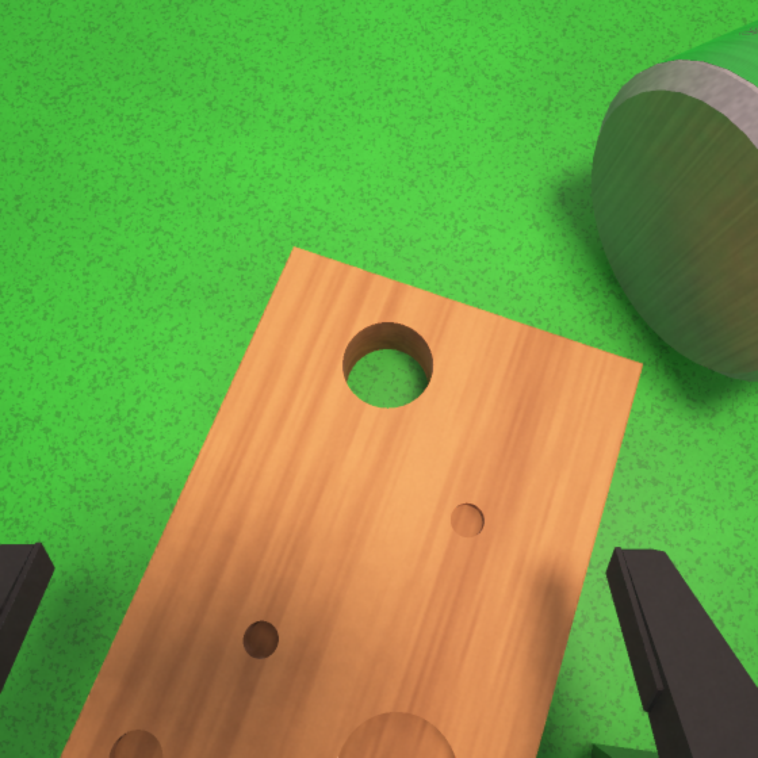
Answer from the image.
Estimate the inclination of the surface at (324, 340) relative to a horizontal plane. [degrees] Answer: 0°
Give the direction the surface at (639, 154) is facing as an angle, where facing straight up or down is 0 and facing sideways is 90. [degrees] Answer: 90°
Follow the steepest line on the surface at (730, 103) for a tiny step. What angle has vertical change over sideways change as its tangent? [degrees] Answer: 48°
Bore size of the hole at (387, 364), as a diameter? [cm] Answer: 2 cm
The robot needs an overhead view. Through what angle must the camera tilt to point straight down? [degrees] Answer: 17°
